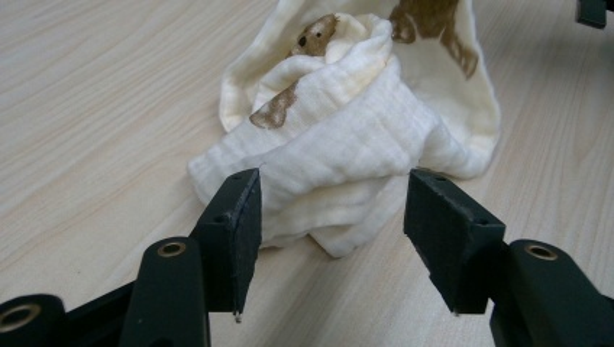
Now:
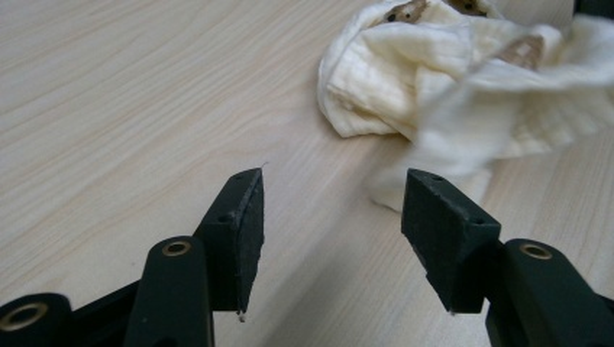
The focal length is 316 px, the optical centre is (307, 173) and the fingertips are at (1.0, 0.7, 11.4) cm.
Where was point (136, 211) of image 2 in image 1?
[83, 219]
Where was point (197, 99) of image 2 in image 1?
[148, 101]
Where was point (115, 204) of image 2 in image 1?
[60, 213]
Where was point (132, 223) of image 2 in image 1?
[78, 231]
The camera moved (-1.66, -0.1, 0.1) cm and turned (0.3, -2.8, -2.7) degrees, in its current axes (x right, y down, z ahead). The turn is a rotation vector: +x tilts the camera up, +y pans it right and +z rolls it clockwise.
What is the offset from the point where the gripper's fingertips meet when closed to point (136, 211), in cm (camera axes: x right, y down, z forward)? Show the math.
Match in image 1: (83, 219)
Lens distortion: small
Without the rotation = (83, 219) rotated by (-0.3, 2.8, 2.7) degrees = (103, 209)
Shift in x = 103 - 136 = -33 px
Pixels from centre = 103 - 307 = -204 px
Depth = (focal length · move right - pixels from centre · move ahead) / shift = (316 · (-1.66) - (-204) · 0.1) / (-33) = (-524.56 - (-20.4)) / (-33) = -504.16 / (-33) = 15.3 cm
Right of the camera = (x - centre x) · depth / focal length = (136 - 307) · 15.3 / 316 = -8.3 cm
Down from the camera = (y - centre y) · depth / focal length = (211 - 173) · 15.3 / 316 = 1.8 cm
Offset = (right, down, depth) - fingertips = (-8.3, 1.8, 15.3) - (1.0, 0.7, 11.4) = (-9.3, 1.1, 3.9) cm
Would the fingertips close on that exact spot? no
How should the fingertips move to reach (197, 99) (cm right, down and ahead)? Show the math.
Match in image 1: (148, 101)
Lens distortion: small
Without the rotation = (148, 101) rotated by (-0.3, 2.8, 2.7) degrees = (170, 97)
Shift in x = 170 - 197 = -27 px
Pixels from centre = 170 - 307 = -137 px
Depth = (focal length · move right - pixels from centre · move ahead) / shift = (316 · (-1.66) - (-137) · 0.1) / (-27) = (-524.56 - (-13.7)) / (-27) = -510.86 / (-27) = 18.9 cm
Right of the camera = (x - centre x) · depth / focal length = (197 - 307) · 18.9 / 316 = -6.6 cm
Down from the camera = (y - centre y) · depth / focal length = (99 - 173) · 18.9 / 316 = -4.4 cm
Offset = (right, down, depth) - fingertips = (-6.6, -4.4, 18.9) - (1.0, 0.7, 11.4) = (-7.6, -5.1, 7.5) cm
Would the fingertips close on that exact spot? no
